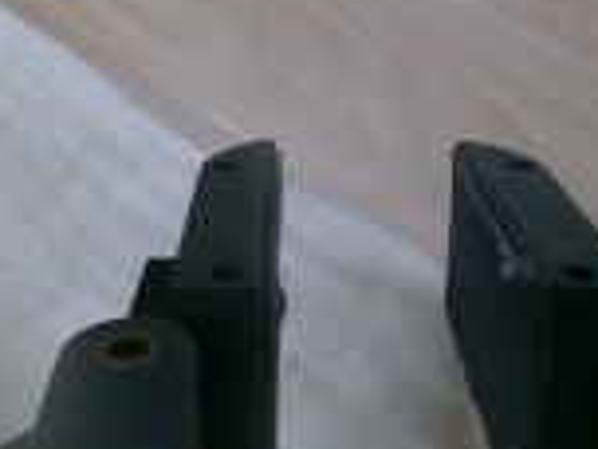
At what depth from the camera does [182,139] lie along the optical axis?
168 millimetres

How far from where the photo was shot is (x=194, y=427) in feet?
0.205

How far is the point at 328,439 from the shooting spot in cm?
13.5

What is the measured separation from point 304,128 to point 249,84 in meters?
0.017

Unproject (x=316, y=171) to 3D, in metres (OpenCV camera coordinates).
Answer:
(0.003, -0.010, 0.160)

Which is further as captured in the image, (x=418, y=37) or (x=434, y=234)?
(x=418, y=37)

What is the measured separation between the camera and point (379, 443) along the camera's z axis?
0.439 feet

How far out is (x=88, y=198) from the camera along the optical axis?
0.165 metres

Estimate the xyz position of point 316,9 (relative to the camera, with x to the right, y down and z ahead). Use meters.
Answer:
(0.004, -0.046, 0.181)

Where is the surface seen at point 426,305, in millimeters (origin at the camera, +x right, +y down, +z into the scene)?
(21, 13, 144)

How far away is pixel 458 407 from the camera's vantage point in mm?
135

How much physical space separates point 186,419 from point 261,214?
0.030m

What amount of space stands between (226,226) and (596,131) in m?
0.095

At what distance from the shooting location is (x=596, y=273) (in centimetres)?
7.5

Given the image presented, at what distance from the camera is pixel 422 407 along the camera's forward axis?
136 mm

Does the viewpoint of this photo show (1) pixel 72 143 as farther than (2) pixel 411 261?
Yes

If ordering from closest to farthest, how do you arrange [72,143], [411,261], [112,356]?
[112,356] → [411,261] → [72,143]

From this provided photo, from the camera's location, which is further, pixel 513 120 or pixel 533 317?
pixel 513 120

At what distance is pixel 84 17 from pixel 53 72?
1.7 cm

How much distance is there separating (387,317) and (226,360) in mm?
71

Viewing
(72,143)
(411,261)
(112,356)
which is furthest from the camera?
(72,143)

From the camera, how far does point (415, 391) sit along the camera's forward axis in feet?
0.449

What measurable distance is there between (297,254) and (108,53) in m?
0.067
